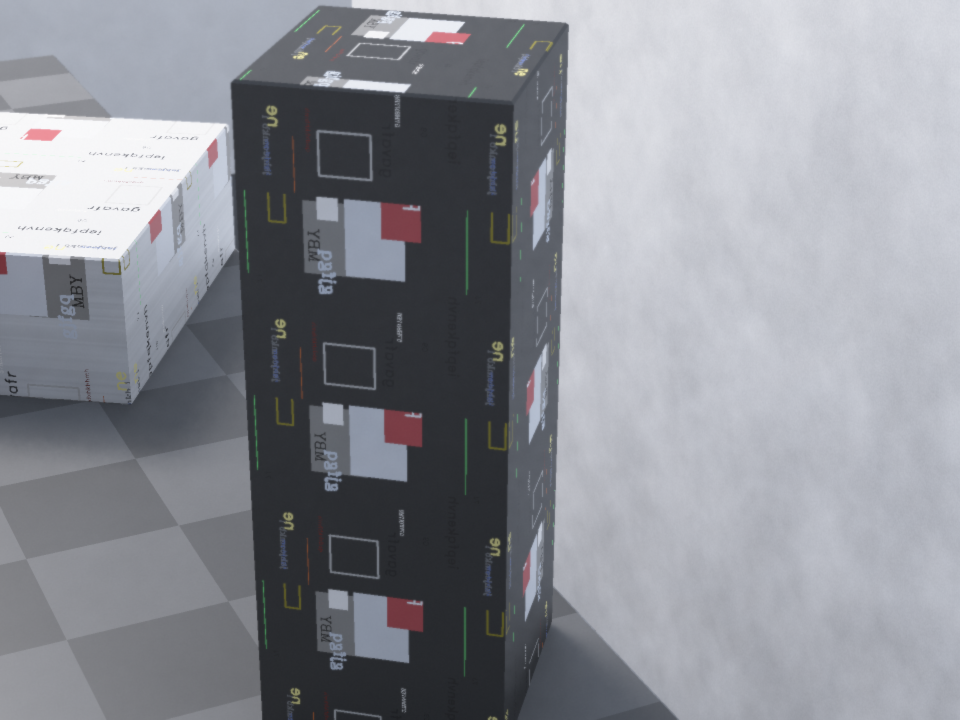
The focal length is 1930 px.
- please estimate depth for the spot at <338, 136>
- approximately 48.3 cm
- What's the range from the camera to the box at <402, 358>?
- approximately 50.5 cm
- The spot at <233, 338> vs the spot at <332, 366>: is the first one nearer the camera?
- no
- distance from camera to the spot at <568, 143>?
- approximately 101.6 cm
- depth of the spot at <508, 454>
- approximately 51.1 cm
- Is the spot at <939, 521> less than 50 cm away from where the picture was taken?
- no
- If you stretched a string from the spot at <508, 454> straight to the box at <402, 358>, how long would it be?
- approximately 3.8 cm
